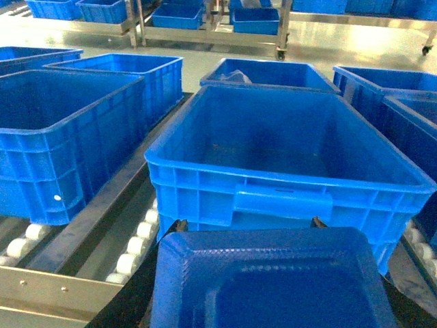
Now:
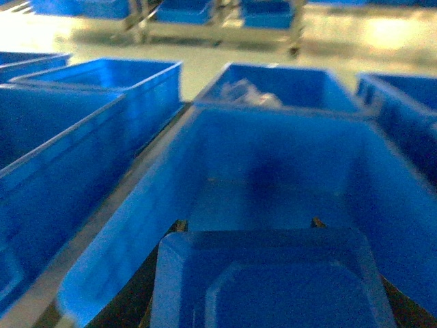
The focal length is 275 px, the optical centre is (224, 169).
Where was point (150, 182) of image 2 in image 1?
[181, 120]
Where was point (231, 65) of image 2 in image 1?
[227, 59]
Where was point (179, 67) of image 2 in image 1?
[181, 61]
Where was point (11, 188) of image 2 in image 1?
[79, 128]
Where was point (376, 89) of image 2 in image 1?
[346, 78]
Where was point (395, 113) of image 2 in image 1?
[361, 94]
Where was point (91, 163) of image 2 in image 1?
[121, 126]
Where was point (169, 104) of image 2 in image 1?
[173, 93]
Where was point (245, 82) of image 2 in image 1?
[239, 73]
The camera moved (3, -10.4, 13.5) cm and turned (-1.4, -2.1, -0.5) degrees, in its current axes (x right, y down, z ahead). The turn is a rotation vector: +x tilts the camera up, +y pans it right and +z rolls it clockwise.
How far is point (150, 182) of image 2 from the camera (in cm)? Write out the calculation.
Match in image 1: (181, 120)
Lens distortion: small
Corrected for the turn = (181, 120) rotated by (1.4, 2.1, 0.5) degrees = (192, 113)
Disparity in y = 113 − 182 = -69 px
Pixels from centre = 113 − 169 = -56 px
Depth = (focal length × move down − pixels from centre × move ahead) ÷ disparity = (275 × (-10.4) − (-56) × 13.5) ÷ (-69) = (-2860 − (-756)) ÷ (-69) = -2104 ÷ (-69) = 30.5 cm
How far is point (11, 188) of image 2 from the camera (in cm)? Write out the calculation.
Match in image 1: (79, 128)
Lens distortion: small
Corrected for the turn = (79, 128) rotated by (1.4, 2.1, 0.5) degrees = (91, 121)
Disparity in x = 91 − 11 = 80 px
Pixels from centre = 91 − 224 = -133 px
Depth = (focal length × move right − pixels from centre × move ahead) ÷ disparity = (275 × 3 − (-133) × 13.5) ÷ 80 = (825 − (-1795.5)) ÷ 80 = 2620.5 ÷ 80 = 32.8 cm
